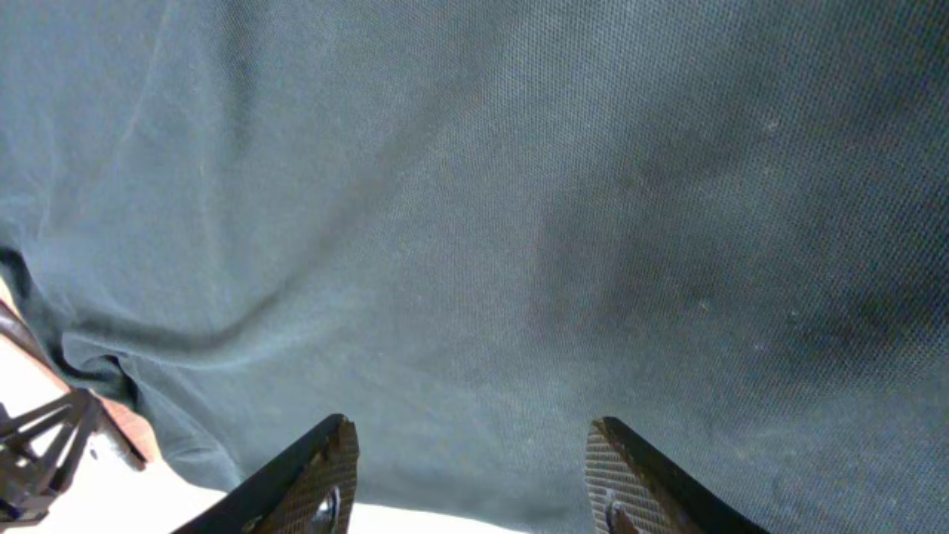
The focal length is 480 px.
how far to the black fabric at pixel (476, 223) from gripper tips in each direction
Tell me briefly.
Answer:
It's 0.2 centimeters to the right, 1.9 centimeters up and 7.5 centimeters forward.
